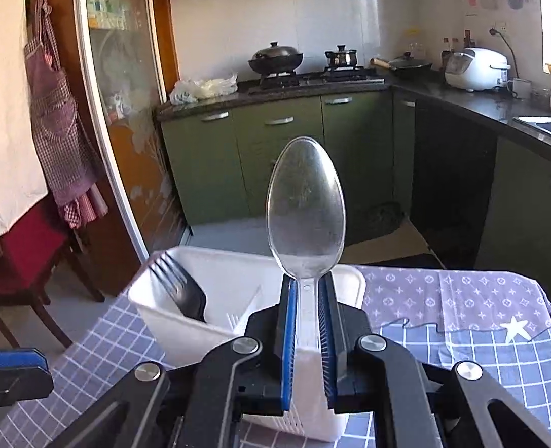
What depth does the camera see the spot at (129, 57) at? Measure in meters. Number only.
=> 1.25
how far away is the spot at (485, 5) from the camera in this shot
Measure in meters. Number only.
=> 1.07
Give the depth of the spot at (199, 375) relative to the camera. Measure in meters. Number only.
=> 0.07
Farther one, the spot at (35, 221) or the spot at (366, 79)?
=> spot at (366, 79)
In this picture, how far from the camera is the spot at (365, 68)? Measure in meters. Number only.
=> 1.77
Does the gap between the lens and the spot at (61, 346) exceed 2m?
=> No
